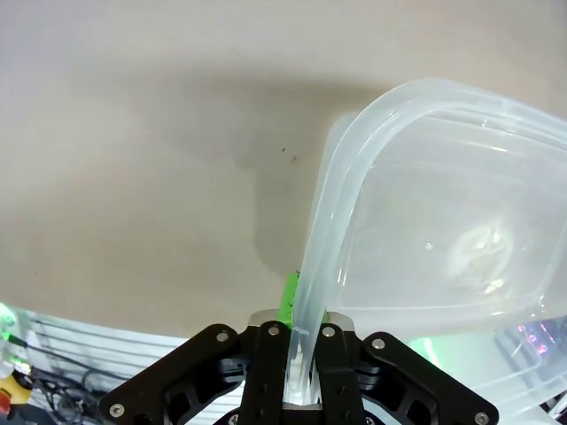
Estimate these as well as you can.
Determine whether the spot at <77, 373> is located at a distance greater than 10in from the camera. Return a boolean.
true
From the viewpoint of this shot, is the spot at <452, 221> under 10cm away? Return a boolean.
false
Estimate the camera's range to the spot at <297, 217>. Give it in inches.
8.0in
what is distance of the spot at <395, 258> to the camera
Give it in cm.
21.8cm
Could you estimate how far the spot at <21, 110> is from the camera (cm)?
14.8cm
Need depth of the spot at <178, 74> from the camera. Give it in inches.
6.2in
